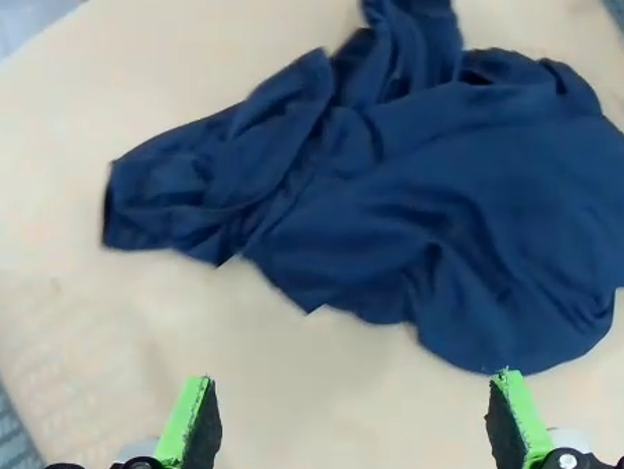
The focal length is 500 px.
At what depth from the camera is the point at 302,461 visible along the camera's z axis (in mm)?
337

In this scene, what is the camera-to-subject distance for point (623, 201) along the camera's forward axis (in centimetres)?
27.0

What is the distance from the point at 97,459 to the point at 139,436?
4.4 cm

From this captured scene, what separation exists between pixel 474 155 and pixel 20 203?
1.063 ft

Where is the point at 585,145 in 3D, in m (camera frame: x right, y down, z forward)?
(0.163, -0.053, 0.267)

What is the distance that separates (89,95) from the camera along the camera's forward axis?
13.65 inches

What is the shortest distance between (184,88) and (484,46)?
22.8cm

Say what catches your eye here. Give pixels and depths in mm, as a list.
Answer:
- crumpled navy garment (417, 221): 275 mm

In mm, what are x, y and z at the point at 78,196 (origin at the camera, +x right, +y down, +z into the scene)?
(-172, -27, 343)

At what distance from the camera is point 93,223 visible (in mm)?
342

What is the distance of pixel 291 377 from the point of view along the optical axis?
1.113 feet

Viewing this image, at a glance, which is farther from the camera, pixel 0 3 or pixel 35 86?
pixel 0 3

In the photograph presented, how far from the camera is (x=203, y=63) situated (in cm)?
34.9

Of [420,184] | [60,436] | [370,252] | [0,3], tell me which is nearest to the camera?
[420,184]

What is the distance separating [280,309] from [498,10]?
284 mm

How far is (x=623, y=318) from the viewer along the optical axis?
34.4 cm

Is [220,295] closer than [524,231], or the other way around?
[524,231]

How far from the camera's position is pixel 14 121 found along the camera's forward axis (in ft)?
1.133
